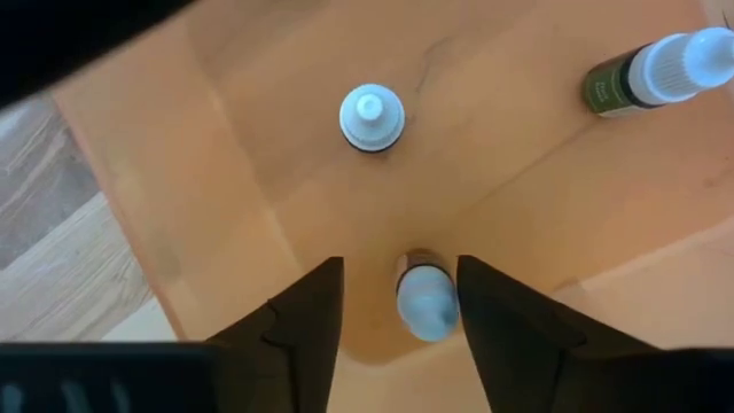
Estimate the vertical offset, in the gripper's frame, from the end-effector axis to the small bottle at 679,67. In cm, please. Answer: 5.8 cm up
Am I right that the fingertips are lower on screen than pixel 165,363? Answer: no
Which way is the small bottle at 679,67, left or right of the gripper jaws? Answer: right
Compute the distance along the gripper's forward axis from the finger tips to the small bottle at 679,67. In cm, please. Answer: 1.1 cm
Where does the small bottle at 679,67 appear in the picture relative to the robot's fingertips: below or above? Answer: above
